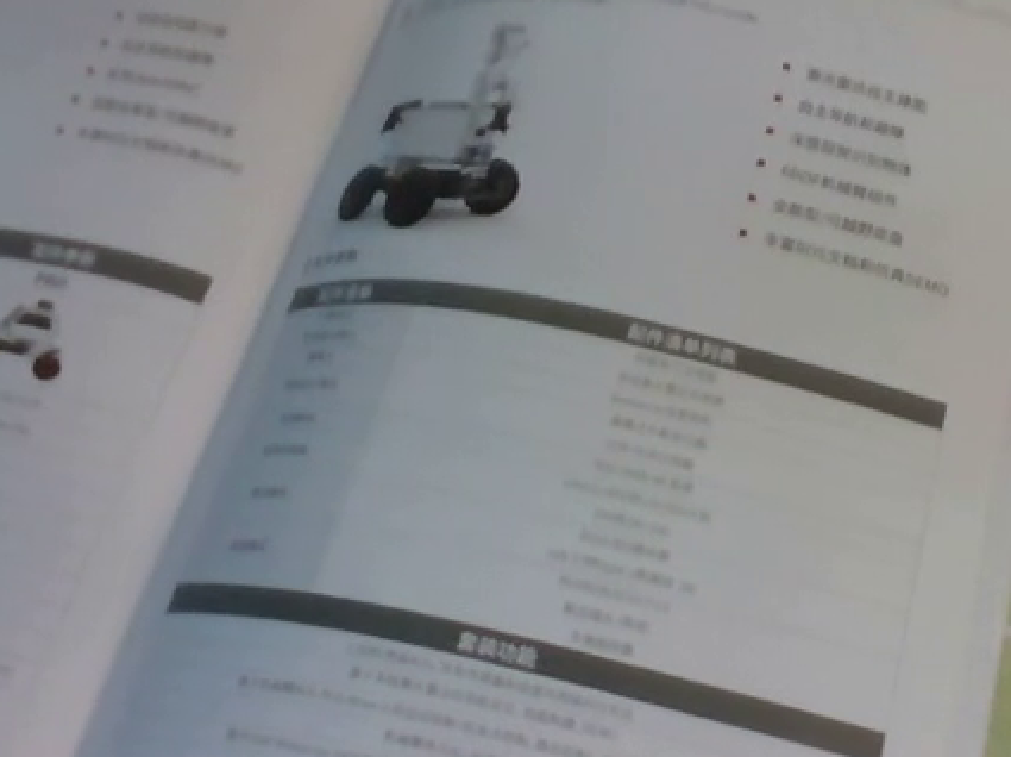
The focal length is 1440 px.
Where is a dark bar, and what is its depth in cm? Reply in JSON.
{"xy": [353, 617], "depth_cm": 34.5}
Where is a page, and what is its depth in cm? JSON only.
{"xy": [136, 96], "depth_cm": 42.9}
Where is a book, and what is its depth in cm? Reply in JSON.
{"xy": [484, 363], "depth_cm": 36.9}
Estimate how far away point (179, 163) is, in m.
0.42
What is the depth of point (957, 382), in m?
0.37
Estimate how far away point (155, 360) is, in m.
0.39
